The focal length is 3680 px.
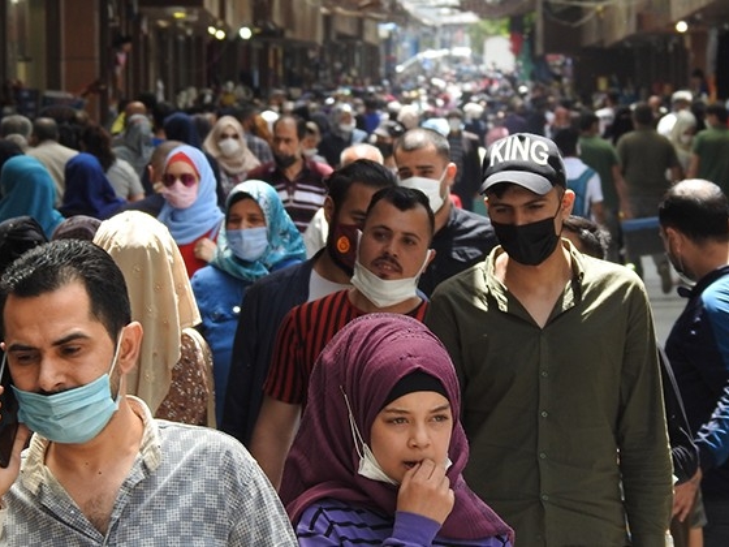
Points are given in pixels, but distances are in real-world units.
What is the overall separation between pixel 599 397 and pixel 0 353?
2184 mm

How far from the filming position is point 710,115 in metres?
32.8

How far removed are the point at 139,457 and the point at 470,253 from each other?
22.7ft

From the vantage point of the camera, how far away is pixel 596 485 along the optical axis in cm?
915

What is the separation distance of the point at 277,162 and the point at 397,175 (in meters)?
5.34

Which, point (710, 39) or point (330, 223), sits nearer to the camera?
point (330, 223)

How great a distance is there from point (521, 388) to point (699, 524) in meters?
1.42

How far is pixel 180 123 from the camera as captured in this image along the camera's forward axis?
29.0m

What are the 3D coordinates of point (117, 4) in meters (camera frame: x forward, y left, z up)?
(52.83, 3.54, 3.86)

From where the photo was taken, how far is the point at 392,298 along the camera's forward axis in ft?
33.7

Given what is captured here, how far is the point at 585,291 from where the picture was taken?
919 cm

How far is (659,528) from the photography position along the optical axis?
9.16 m

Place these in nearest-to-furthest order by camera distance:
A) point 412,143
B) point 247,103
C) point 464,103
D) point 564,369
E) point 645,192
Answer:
point 564,369
point 412,143
point 645,192
point 247,103
point 464,103

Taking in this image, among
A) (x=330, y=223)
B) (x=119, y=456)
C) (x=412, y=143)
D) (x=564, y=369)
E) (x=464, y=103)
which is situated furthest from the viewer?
(x=464, y=103)

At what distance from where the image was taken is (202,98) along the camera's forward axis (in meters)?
56.6

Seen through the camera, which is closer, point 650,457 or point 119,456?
point 119,456

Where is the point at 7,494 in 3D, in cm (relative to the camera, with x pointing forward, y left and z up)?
(629, 61, -38)

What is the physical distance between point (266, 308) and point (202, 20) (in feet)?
151

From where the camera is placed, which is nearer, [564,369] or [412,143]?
[564,369]

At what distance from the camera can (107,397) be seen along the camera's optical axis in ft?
20.2

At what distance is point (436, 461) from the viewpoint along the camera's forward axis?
6.77 m

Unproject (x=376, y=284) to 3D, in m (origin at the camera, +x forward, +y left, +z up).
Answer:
(10.28, -0.03, -0.03)

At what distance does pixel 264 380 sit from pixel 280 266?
11.0ft
